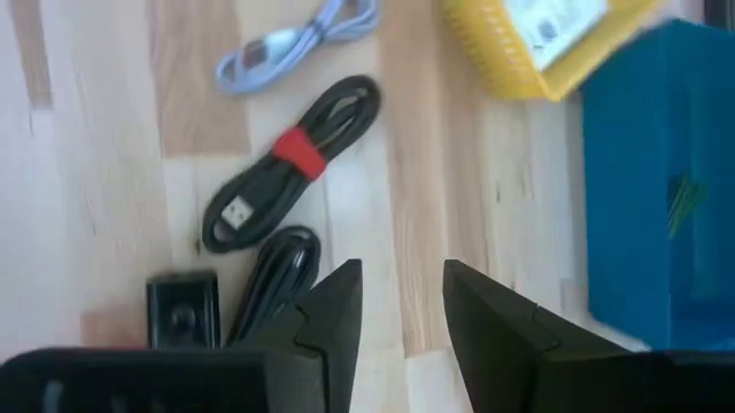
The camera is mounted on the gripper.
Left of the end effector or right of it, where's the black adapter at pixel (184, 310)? Left.
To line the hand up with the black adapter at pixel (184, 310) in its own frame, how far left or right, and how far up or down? 0.098 metres left, 0.050 metres down.
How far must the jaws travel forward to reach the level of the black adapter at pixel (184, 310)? 0.051 metres.
